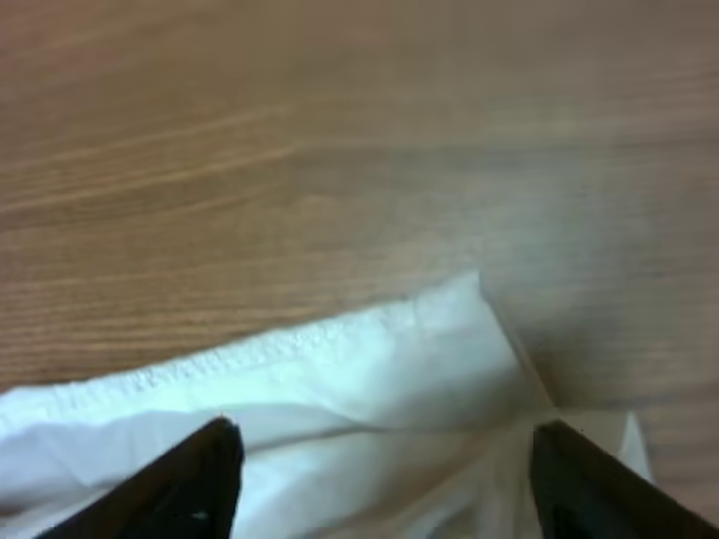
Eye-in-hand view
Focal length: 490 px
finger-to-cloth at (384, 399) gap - 0.088 m
